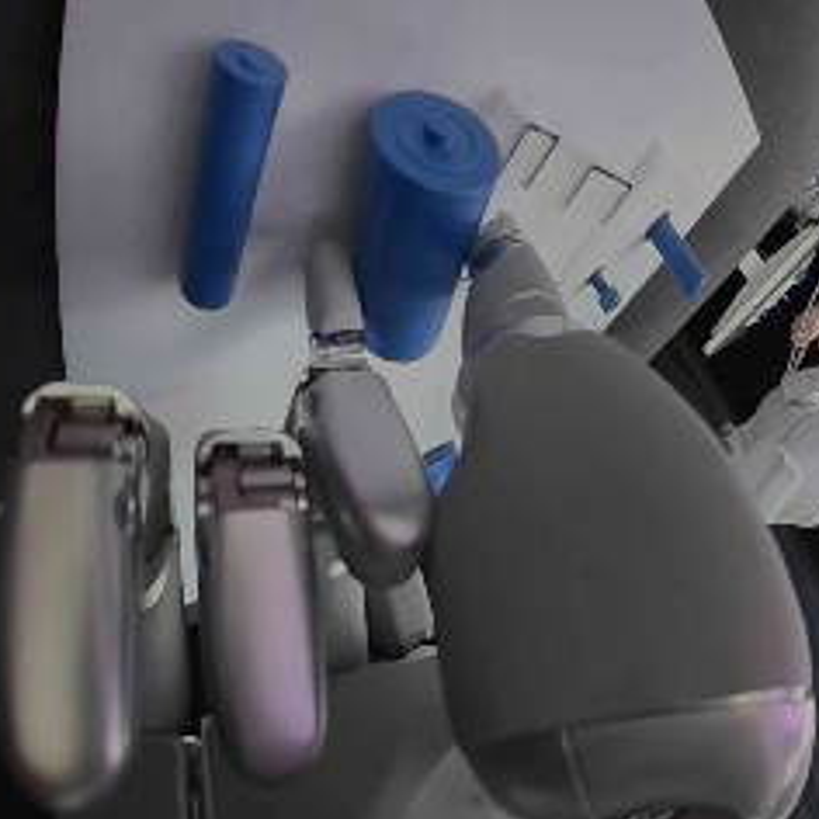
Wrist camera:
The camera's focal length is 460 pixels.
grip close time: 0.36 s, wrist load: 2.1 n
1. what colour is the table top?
white or light grey
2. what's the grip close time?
the grip close time is 0.36 s.
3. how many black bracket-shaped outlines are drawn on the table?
two of them
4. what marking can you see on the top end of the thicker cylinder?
it has circular rings around a small raised knob in the middle.
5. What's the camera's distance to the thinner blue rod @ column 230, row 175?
approximately 3.2 in
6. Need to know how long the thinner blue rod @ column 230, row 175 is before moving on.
approximately 1.9 in
